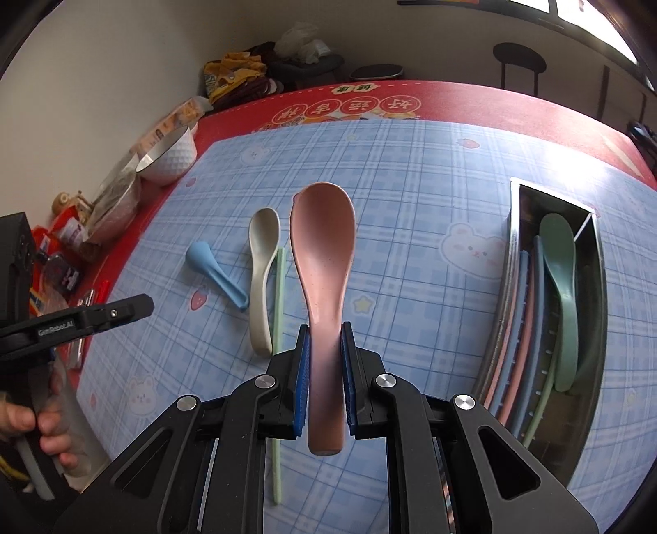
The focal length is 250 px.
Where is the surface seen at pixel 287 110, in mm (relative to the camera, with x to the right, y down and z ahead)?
(-77, -337, 447)

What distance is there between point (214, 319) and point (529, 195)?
31.5 centimetres

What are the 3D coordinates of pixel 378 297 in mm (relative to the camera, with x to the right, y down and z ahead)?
(42, 19, 194)

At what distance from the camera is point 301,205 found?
142mm

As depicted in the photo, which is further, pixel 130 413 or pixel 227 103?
pixel 227 103

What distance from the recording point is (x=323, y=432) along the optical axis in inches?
3.40

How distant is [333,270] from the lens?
0.436 feet

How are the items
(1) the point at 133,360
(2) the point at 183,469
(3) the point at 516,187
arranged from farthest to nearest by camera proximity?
(1) the point at 133,360, (3) the point at 516,187, (2) the point at 183,469

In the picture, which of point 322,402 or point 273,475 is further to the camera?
point 273,475

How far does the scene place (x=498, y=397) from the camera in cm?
12.5

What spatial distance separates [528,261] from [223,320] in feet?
0.91

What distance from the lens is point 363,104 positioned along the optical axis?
14.73 inches

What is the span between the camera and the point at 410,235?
21.3 centimetres

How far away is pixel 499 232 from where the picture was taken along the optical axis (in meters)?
0.19

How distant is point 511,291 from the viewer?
0.12 meters

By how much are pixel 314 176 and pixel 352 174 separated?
0.05m

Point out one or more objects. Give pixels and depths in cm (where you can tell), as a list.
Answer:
- green spoon (563, 288)
- beige spoon (262, 279): 21.3 cm
- pink spoon (322, 255): 13.5 cm
- plaid mat (411, 173): 25.2 cm
- metal tray (598, 263)
- pale green chopstick (279, 329): 20.4 cm

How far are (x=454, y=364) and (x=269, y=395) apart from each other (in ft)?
0.45
